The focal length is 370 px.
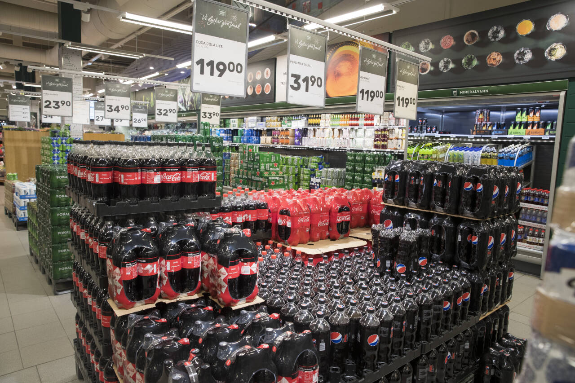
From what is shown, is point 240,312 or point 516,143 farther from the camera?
point 516,143

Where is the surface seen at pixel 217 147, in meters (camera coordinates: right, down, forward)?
(-1.61, -1.01, 8.59)

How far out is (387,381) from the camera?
2.54 meters

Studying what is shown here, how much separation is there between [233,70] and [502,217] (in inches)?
117

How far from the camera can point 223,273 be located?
216 cm

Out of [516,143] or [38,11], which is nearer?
[516,143]

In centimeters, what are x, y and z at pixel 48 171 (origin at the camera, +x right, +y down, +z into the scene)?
(-315, -26, 491)

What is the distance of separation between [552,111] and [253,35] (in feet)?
23.2

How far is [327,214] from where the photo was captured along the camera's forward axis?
4148 mm

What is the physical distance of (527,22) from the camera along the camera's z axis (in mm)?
5973

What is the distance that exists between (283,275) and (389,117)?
5570 millimetres

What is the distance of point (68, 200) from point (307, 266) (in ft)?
11.9

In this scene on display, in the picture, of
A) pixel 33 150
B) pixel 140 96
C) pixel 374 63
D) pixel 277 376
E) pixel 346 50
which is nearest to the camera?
pixel 277 376

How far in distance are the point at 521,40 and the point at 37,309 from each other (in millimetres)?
8089

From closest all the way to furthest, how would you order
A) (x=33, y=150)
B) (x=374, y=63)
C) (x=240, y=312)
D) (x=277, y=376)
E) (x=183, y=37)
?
(x=277, y=376) → (x=240, y=312) → (x=374, y=63) → (x=33, y=150) → (x=183, y=37)

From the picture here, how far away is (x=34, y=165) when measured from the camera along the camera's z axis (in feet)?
35.5

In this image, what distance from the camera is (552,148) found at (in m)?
6.25

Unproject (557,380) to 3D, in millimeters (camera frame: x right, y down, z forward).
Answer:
(387, 271, 533)

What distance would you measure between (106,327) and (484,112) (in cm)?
699

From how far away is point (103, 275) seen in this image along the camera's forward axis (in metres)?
2.36

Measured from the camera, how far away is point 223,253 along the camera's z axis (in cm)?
217

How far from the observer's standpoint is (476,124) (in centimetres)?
675
